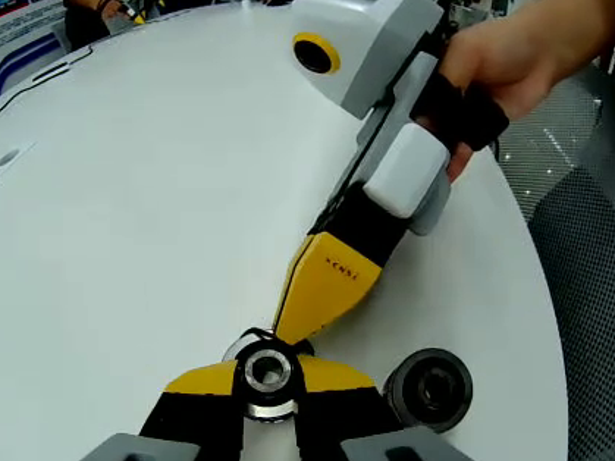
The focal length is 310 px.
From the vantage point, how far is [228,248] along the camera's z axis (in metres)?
0.189

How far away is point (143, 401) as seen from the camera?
0.119 meters

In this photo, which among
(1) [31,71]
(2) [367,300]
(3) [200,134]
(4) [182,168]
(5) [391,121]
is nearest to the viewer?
(5) [391,121]

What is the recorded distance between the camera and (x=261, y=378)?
0.134 meters

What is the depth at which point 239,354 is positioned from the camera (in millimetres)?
129

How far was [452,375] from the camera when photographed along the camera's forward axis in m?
0.119

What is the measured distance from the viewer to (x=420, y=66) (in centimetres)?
10.6

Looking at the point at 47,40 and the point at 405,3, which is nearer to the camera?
the point at 405,3

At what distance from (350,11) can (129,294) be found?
19.1 centimetres

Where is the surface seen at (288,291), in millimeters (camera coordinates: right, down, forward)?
(-7, 24, 122)

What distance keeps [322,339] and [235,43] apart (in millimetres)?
637

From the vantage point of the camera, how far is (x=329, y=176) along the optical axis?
0.795 ft

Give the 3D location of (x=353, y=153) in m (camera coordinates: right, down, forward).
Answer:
(0.041, -0.068, 0.268)

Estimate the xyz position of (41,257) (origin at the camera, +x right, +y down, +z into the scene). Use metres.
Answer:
(-0.196, 0.023, 0.168)

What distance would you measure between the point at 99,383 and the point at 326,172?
21.7 cm

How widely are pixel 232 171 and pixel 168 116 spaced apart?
0.148 metres

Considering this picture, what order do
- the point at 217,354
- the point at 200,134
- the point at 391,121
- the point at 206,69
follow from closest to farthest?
the point at 391,121 < the point at 217,354 < the point at 200,134 < the point at 206,69

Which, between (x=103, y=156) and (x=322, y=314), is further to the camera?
(x=103, y=156)

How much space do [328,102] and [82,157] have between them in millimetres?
284

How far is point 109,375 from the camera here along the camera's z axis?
124 mm

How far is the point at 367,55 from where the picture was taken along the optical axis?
0.125 metres

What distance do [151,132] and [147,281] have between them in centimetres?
19.6
